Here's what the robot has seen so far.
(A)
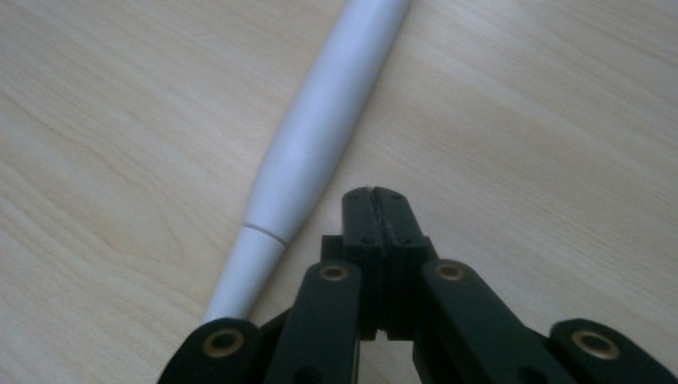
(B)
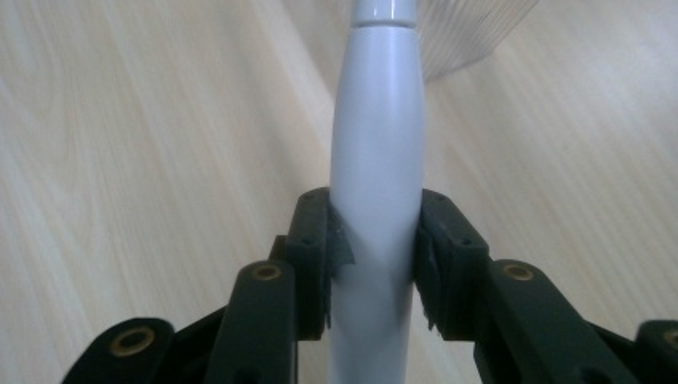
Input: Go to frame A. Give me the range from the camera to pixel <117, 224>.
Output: 12.9 centimeters
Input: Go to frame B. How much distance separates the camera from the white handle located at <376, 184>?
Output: 8.7 centimeters
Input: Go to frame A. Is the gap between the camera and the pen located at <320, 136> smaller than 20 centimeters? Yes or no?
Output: Yes
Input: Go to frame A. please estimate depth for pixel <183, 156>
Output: 14.0 centimeters
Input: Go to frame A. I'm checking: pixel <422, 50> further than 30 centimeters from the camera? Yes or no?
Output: No
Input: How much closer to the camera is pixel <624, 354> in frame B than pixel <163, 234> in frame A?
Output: 6.8 centimeters
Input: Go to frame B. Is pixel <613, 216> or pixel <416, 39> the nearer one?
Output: Pixel <416, 39>
